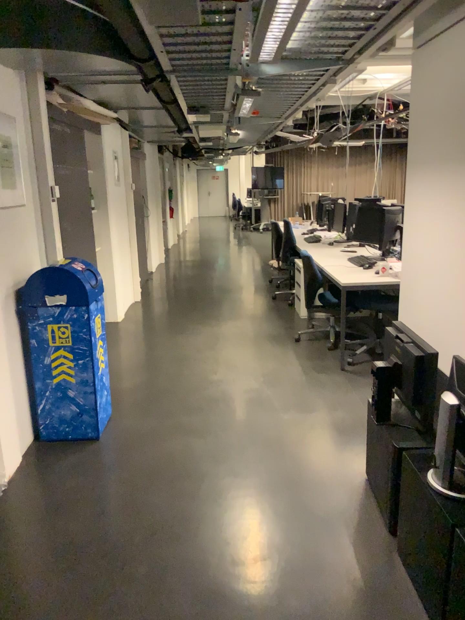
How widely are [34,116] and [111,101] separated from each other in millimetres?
1425

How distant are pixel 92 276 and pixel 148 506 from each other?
4.89ft

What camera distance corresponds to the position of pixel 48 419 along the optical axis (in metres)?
3.14

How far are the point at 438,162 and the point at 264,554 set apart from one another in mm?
1798

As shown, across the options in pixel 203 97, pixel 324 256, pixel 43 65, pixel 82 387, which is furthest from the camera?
pixel 324 256

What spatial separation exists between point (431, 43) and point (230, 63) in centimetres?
102

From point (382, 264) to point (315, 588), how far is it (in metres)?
2.88

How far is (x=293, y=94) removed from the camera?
3869 mm

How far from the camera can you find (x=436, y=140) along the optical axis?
214cm

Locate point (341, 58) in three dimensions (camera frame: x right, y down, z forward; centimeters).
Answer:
(57, -127, 269)

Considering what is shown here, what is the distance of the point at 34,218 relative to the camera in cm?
311

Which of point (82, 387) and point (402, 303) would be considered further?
point (82, 387)

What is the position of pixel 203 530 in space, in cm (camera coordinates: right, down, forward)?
(-13, 102, 232)

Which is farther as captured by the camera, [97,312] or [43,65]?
[97,312]

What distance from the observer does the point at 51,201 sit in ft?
10.6

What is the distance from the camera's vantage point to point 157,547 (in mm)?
2223

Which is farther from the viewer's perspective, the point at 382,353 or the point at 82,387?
the point at 82,387

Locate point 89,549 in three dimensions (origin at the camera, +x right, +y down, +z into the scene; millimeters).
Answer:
(-607, 1055, 2213)

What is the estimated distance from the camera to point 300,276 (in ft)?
16.1

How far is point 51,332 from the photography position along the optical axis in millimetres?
3018

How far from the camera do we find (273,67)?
2836 millimetres

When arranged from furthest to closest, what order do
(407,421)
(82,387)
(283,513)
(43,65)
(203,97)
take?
(203,97) → (82,387) → (43,65) → (283,513) → (407,421)

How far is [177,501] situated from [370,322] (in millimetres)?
2626
